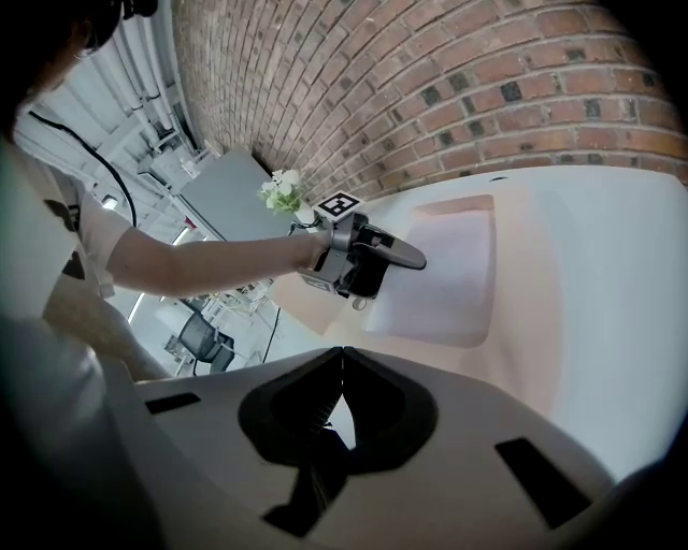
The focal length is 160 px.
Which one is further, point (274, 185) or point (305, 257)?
point (274, 185)

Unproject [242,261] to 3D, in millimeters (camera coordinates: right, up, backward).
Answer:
(-146, 14, -211)

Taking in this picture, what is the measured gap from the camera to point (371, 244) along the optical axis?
0.234 meters

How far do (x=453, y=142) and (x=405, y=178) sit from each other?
0.203 metres

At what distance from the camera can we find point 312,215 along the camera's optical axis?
589 mm

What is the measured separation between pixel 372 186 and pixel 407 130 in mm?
275

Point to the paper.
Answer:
[446, 270]

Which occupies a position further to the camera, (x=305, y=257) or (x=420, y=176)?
(x=420, y=176)

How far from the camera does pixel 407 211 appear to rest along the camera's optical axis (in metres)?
0.427

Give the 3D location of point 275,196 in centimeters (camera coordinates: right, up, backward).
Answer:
(-22.5, 24.7, -48.1)

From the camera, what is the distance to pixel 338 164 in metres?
0.633

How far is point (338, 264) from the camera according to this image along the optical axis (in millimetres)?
224

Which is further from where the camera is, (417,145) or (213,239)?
(213,239)

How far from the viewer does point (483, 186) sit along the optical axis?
0.280m

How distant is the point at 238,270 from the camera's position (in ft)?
0.691

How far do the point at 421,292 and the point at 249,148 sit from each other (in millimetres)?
1402

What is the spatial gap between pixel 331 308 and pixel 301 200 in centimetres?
42.7

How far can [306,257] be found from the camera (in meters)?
0.241
